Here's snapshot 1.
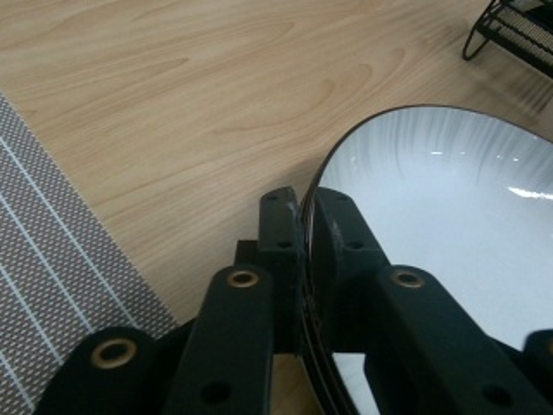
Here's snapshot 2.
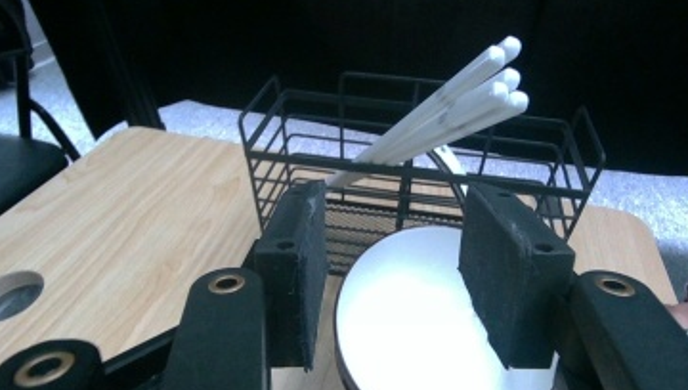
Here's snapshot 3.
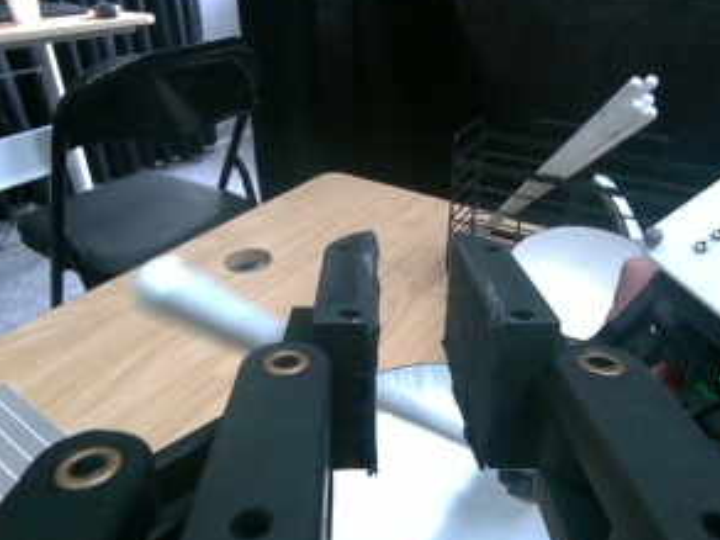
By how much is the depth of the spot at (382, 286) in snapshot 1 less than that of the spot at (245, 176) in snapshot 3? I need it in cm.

112.2

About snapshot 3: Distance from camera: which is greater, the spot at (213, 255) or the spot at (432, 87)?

spot at (432, 87)

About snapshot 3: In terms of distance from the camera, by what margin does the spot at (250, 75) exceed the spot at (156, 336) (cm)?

54.6

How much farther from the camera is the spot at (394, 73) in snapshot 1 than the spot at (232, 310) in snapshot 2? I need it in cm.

21.3

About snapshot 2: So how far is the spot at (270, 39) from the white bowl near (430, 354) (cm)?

125.3

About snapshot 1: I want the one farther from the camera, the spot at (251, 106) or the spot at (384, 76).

spot at (384, 76)

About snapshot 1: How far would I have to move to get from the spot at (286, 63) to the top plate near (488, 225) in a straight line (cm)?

15.8

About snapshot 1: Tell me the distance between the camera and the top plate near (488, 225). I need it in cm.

19.2

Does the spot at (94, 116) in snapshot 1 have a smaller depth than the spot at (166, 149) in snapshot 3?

yes

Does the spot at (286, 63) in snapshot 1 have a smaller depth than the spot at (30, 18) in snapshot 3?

yes

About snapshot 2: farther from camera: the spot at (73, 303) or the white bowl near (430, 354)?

spot at (73, 303)

